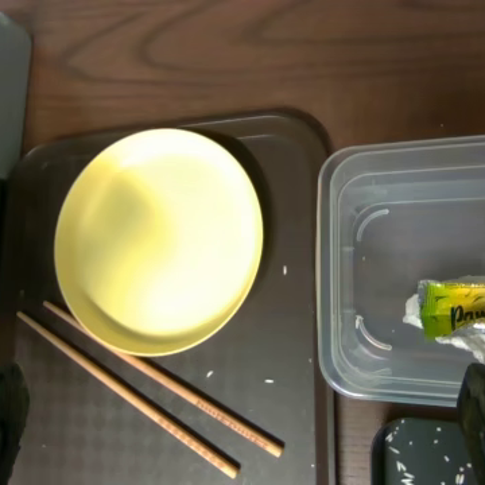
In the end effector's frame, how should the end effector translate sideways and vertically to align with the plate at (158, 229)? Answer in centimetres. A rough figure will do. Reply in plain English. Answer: In the gripper's frame, pointing the fingers straight at the plate at (158, 229) calls for a shift of 7 centimetres left and 8 centimetres down.
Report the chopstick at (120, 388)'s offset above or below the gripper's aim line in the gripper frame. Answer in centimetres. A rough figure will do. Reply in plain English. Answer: In gripper coordinates, the vertical correction needed to align with the chopstick at (120, 388) is 19 centimetres down.
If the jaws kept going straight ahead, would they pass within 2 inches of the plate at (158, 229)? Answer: No.
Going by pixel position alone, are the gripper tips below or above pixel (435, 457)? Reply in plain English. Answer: The gripper tips appear above pixel (435, 457) in the shot.
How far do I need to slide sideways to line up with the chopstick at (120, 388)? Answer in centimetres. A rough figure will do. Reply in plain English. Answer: Measured sideways from the fingers, the position of the chopstick at (120, 388) is 10 centimetres left.
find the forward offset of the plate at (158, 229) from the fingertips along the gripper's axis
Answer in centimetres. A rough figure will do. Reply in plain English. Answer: The along-axis distance from the fingertips to the plate at (158, 229) works out to 27 centimetres.
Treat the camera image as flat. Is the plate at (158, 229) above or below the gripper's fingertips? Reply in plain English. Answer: In the camera image, the plate at (158, 229) is above the gripper's fingertips.
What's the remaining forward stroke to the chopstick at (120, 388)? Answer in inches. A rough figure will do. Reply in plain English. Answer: Projected onto the approach axis, the distance from the fingertips to the chopstick at (120, 388) comes to 8 inches.
